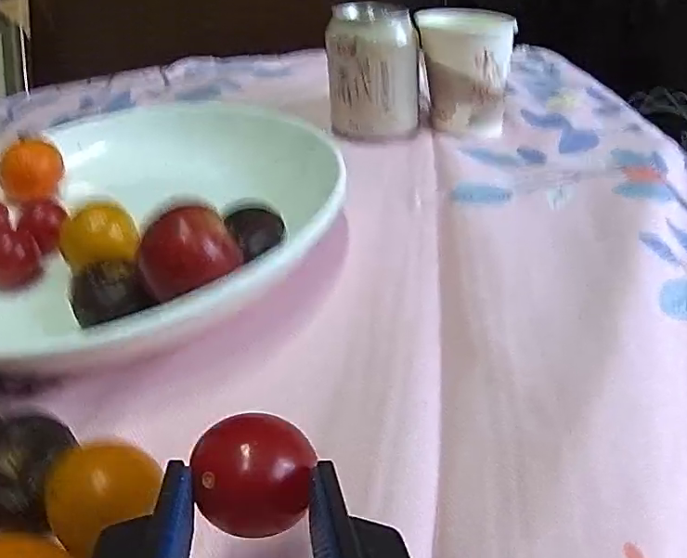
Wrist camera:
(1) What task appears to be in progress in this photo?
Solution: The gripper appears to be moving small tomato-like items between the cloth and the dish.
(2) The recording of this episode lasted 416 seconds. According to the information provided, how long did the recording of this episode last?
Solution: 416 seconds
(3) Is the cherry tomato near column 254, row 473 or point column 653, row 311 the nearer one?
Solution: the cherry tomato near column 254, row 473
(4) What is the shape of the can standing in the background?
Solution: It is cylindrical.
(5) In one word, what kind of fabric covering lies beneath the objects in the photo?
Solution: Tablecloth
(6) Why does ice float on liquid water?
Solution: Ice floats because it is less dense than liquid water.
